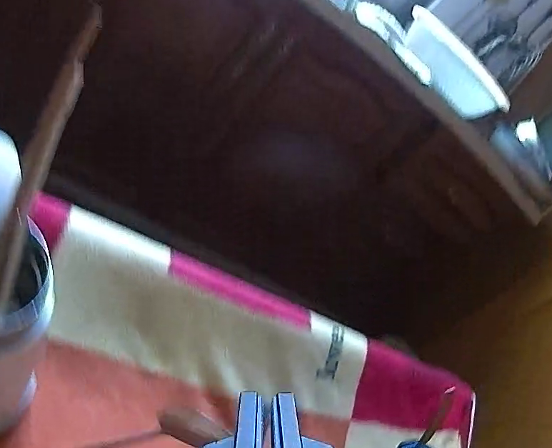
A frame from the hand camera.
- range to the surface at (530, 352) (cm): 101
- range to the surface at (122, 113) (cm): 95
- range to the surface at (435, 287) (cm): 132
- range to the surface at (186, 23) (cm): 84
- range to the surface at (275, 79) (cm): 93
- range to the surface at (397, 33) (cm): 91
